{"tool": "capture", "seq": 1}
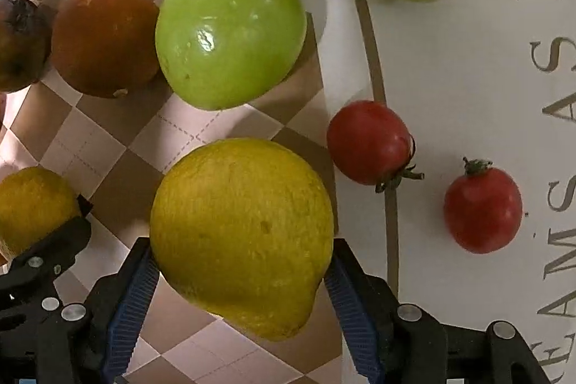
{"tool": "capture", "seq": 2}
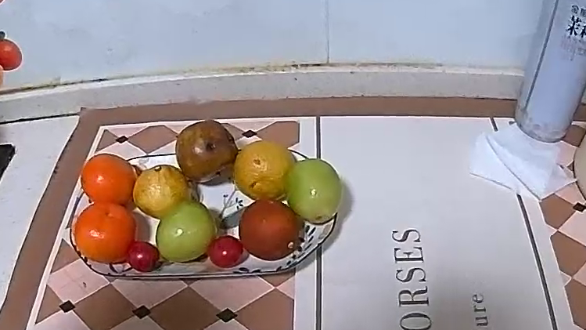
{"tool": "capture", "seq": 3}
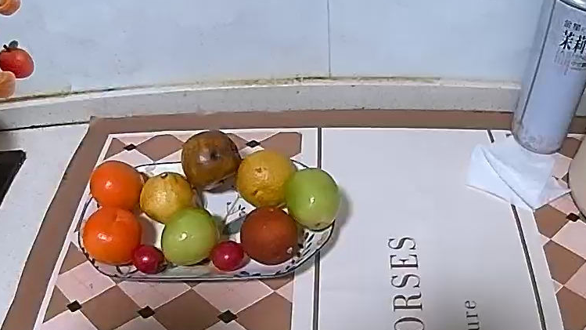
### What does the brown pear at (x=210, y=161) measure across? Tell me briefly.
Looks like 6.0 cm.

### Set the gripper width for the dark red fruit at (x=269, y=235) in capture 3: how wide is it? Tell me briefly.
Maybe 5.5 cm.

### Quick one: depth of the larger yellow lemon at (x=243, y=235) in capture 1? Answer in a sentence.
It's about 8.9 cm away.

